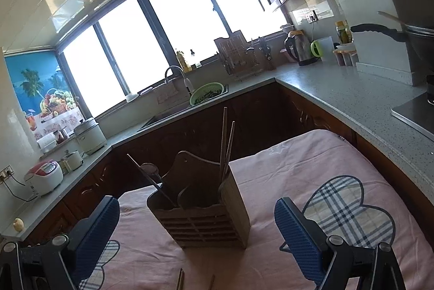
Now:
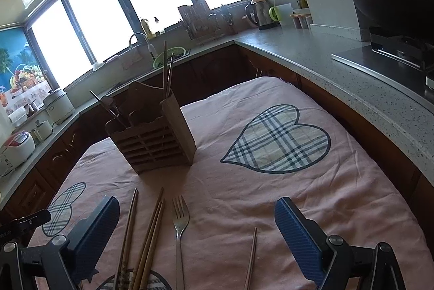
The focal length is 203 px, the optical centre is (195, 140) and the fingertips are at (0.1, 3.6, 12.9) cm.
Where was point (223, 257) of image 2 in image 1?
out of view
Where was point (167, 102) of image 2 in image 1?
[226, 185]
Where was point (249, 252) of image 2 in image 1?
out of view
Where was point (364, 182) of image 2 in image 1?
[420, 277]
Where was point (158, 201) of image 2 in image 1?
out of view
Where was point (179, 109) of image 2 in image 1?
[237, 190]
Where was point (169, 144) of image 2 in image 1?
[224, 230]
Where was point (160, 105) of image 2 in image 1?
[219, 191]
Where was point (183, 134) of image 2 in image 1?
[239, 217]
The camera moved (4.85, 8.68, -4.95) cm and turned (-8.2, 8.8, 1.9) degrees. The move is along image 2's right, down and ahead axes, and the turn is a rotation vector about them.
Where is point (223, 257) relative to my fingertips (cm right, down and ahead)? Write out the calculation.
Match in image 1: out of view, so can't triangulate
Depth by eye ~ 19.8 cm
Right of the camera ~ 3.1 cm
Down from the camera ~ 13.2 cm
From the fingertips = (right, down, depth) - fingertips = (3.1, 13.2, 19.8) - (0.1, 3.6, 12.9) = (3.0, 9.6, 6.9) cm
If I closed now, would that point be between the fingertips? no
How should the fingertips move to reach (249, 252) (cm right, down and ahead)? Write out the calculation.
Match in image 1: out of view, so can't triangulate
Depth by eye ~ 19.0 cm
Right of the camera ~ 5.8 cm
Down from the camera ~ 12.1 cm
From the fingertips = (right, down, depth) - fingertips = (5.8, 12.1, 19.0) - (0.1, 3.6, 12.9) = (5.7, 8.5, 6.1) cm
If I closed now, would that point be between the fingertips? no
